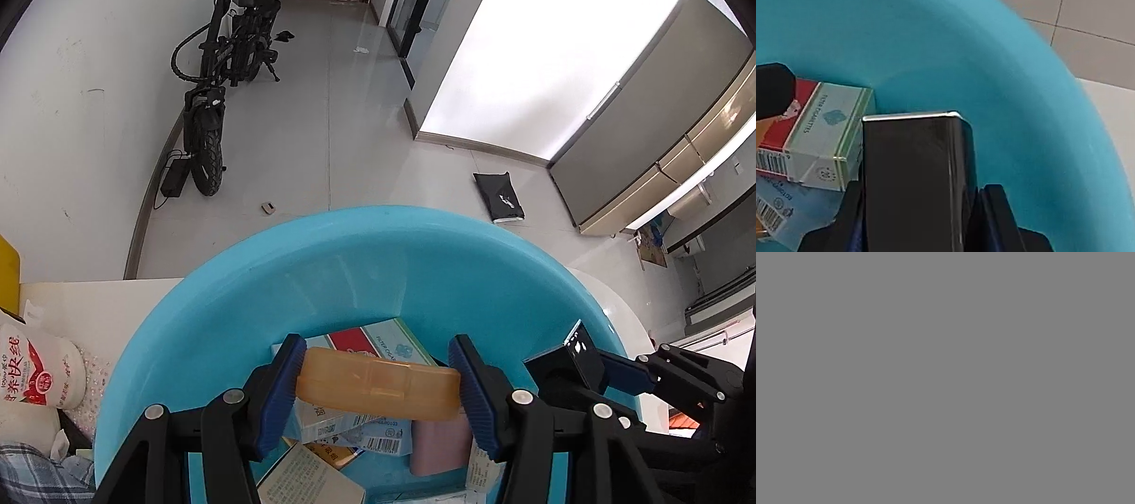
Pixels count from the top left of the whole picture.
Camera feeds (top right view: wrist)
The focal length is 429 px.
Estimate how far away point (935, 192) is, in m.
0.10
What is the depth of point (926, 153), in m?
0.11
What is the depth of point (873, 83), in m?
0.21
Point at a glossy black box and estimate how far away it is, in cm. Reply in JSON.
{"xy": [919, 190], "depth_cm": 10.4}
